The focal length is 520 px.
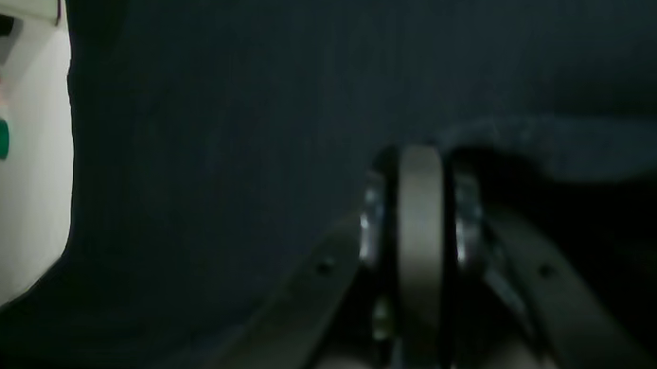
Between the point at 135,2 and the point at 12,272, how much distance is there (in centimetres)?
47.0

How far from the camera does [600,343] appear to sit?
0.060 meters

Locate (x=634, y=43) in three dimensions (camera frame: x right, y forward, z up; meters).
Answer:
(0.104, 0.165, 0.049)

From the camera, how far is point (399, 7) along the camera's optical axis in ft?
0.809

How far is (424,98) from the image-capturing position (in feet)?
0.766

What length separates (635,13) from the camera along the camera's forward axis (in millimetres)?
166

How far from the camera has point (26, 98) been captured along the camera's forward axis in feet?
2.417

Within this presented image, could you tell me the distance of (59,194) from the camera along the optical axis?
64.5cm

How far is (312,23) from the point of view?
0.981ft

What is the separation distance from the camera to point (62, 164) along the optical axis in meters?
0.641

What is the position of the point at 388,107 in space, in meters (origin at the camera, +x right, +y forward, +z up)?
(0.029, 0.249, 0.036)

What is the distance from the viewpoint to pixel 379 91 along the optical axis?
9.98 inches

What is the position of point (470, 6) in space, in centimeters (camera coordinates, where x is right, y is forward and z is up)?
(6.0, 21.8, 7.5)
